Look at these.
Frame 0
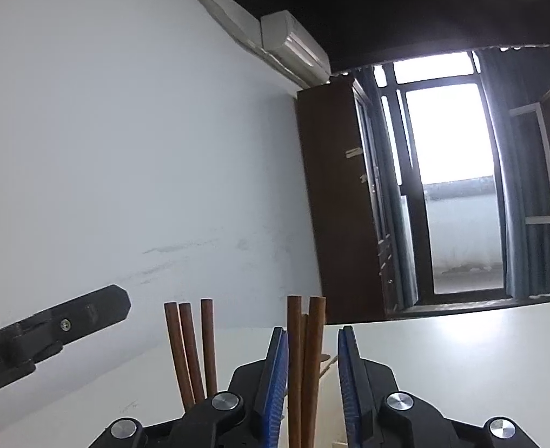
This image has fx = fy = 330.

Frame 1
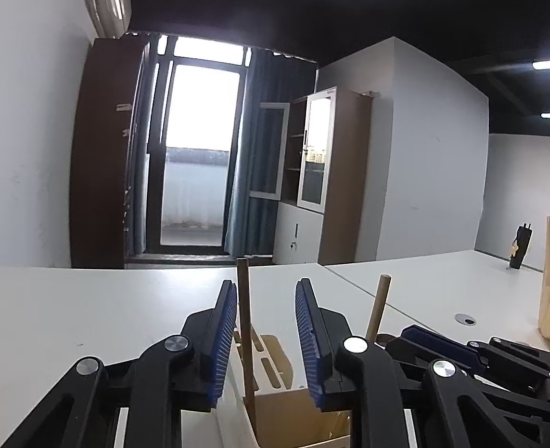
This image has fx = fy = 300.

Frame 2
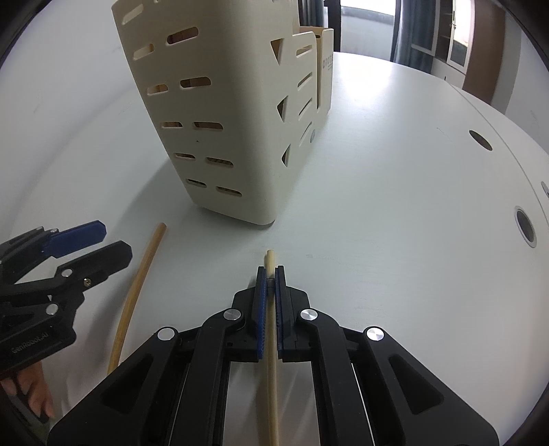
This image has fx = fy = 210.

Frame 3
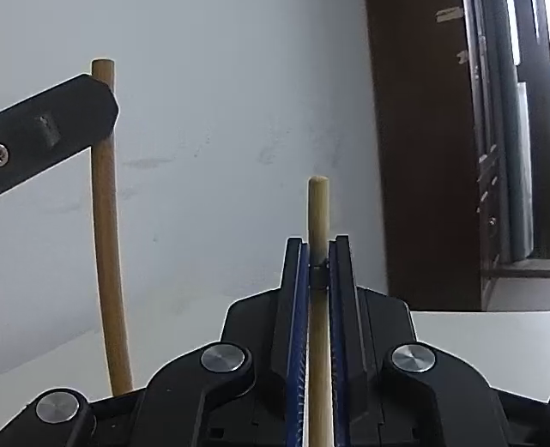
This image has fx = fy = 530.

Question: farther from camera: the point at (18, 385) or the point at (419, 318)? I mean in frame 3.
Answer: The point at (419, 318), it's more distant.

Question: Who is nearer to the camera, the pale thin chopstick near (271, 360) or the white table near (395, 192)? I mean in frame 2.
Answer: the pale thin chopstick

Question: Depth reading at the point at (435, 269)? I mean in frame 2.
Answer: Depth: 4.5 inches.

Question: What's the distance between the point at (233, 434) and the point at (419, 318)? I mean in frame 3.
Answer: It's about 29.2 inches.

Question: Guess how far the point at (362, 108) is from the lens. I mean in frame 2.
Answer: It's about 9.3 inches away.

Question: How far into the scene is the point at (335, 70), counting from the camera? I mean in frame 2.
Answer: Roughly 13.5 inches.

